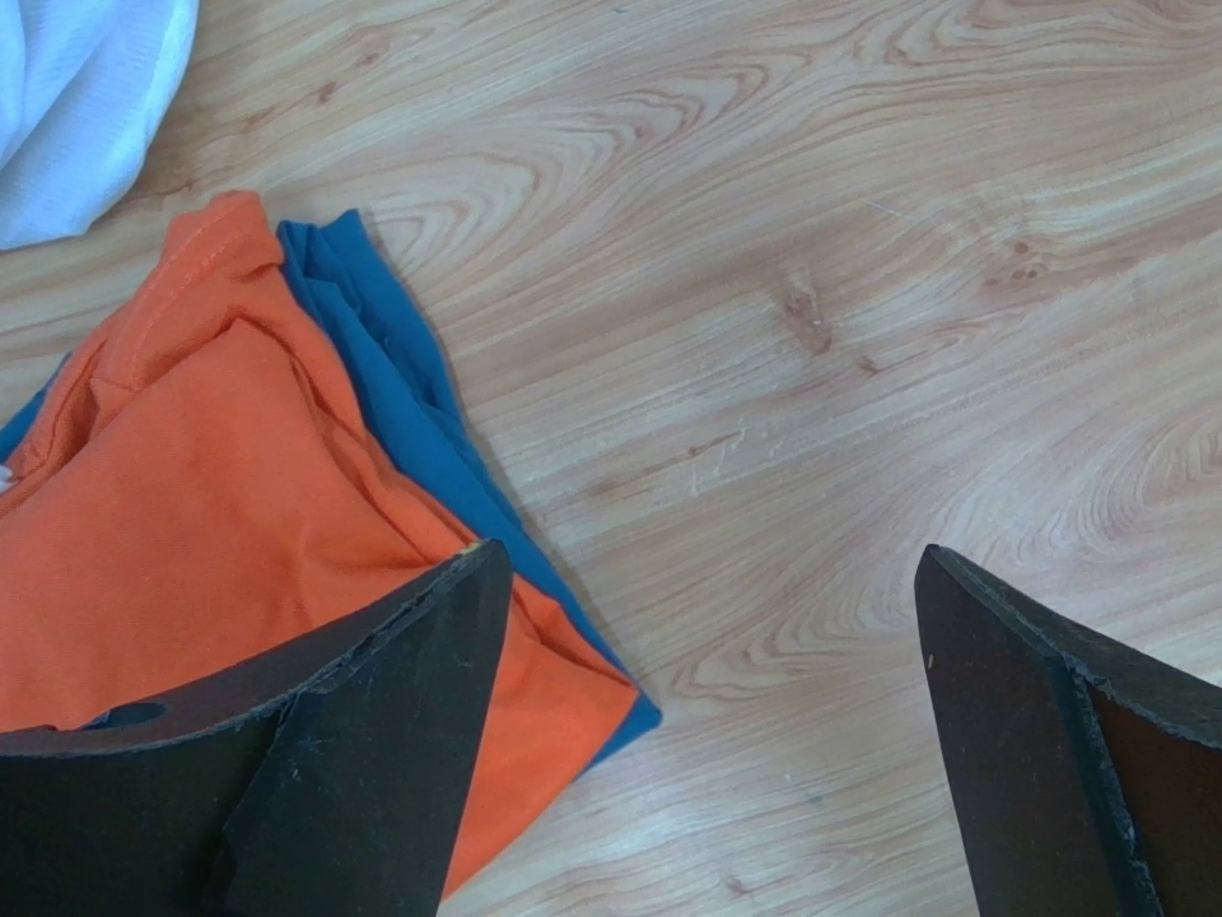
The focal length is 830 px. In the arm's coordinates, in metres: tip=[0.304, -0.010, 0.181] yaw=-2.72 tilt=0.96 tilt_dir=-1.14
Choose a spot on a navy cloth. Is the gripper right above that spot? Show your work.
Navy cloth: at (351, 297)
Where the gripper would land: (716, 551)
Gap right in the image ≈ -0.135 m
Gap up in the image ≈ 0.091 m
Image right, in the arm's axes = (cos(yaw), sin(yaw)) = (cos(-2.72), sin(-2.72)) = (-0.912, -0.409)
Image up, in the arm's axes = (-sin(yaw), cos(yaw)) = (0.409, -0.912)
Move = gap right × image right + gap up × image up = -0.135 × (-0.912, -0.409) + 0.091 × (0.409, -0.912) = (0.160, -0.028) m
New position = tip + move = (0.304, -0.010) + (0.160, -0.028) = (0.464, -0.038) m
Length of the move = √(0.160² + (-0.028)²) = 0.162 m
Lined up (within 0.02 m)? 0.162 ≥ 0.02, so no
